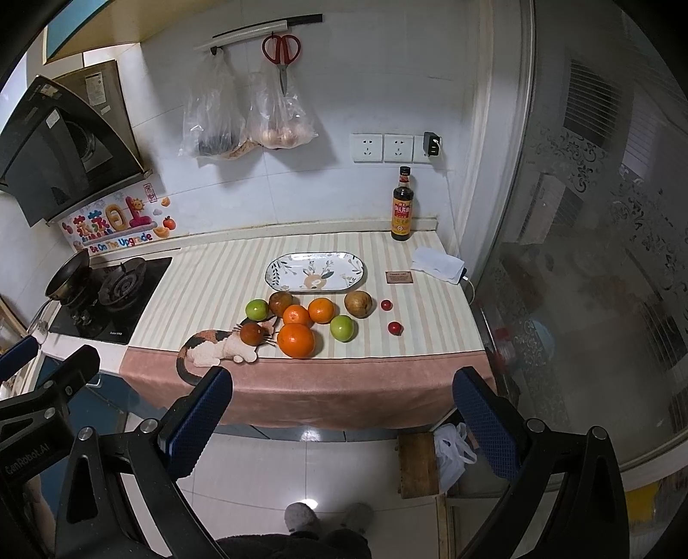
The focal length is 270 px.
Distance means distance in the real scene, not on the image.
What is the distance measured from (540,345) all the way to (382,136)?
0.698 meters

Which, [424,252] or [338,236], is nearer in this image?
[424,252]

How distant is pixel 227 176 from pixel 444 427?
1.183 metres

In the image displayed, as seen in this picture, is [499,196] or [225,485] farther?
[225,485]

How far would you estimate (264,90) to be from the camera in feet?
1.590

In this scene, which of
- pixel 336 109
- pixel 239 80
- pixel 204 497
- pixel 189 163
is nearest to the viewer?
pixel 239 80

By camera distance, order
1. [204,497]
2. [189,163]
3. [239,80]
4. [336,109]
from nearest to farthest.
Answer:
[239,80] → [336,109] → [189,163] → [204,497]

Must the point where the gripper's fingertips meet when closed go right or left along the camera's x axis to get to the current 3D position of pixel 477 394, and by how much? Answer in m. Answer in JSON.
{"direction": "right", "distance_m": 0.050}

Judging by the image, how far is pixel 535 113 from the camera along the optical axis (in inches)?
15.54

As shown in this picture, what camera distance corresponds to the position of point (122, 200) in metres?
0.733

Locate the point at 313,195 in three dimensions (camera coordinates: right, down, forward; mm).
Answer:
(-95, -308, 814)

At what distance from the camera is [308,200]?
0.825m

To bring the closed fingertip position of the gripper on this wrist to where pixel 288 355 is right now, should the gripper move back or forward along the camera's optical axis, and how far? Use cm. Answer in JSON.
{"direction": "forward", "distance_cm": 43.7}

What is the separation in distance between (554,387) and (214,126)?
103.2 cm

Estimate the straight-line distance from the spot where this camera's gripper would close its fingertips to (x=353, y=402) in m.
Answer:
0.467

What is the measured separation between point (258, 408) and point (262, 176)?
669 millimetres

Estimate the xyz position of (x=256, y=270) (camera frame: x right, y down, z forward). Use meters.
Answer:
(-0.269, -0.065, 0.794)

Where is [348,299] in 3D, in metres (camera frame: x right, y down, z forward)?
(0.014, 0.017, 0.627)

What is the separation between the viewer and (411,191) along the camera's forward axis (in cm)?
74.7

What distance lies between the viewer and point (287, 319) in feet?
2.009

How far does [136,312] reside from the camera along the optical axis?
691mm

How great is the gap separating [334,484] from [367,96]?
1455mm

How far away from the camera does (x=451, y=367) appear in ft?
1.778

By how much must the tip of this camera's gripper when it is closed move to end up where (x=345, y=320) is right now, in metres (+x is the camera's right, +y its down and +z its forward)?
(0.005, 0.028, 0.466)

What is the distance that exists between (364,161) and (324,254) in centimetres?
30.8

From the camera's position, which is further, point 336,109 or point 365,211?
point 365,211

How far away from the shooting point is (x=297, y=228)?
892mm
